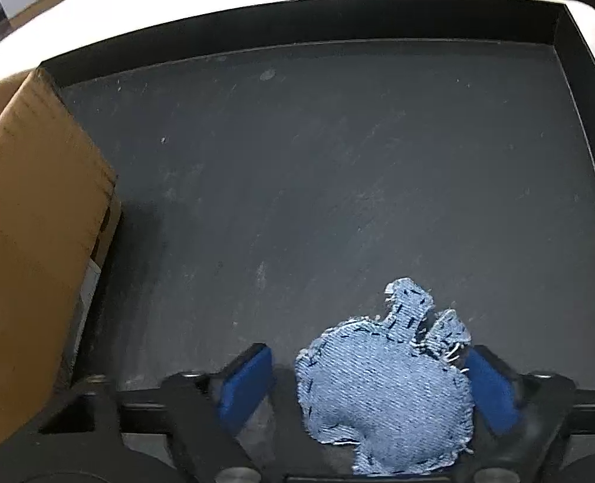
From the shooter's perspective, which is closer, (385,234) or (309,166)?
(385,234)

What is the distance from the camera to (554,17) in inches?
8.46

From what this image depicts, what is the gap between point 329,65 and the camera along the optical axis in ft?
0.844

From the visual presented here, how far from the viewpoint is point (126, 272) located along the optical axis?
0.687 feet

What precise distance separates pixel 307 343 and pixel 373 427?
53 mm

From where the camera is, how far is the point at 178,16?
0.383 m

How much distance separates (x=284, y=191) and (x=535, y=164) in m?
0.123

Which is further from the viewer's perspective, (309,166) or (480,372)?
(309,166)

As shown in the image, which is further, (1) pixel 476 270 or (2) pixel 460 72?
(2) pixel 460 72

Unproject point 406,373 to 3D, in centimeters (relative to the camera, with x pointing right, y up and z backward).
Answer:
(3.2, -4.0, -12.4)

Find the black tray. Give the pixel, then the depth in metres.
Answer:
(357,165), 0.210 metres

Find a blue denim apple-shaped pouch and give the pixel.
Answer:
(389, 391)

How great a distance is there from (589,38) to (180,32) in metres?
0.278

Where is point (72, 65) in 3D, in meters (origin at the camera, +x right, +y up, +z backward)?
(-0.197, 0.147, -0.318)

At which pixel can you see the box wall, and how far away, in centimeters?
(3, 271), 13.7 centimeters

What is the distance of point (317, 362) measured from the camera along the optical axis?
134 millimetres

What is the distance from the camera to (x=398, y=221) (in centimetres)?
18.8

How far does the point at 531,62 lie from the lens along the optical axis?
0.226 metres

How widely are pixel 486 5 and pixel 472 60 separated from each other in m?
0.039

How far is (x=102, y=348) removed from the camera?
0.189 metres
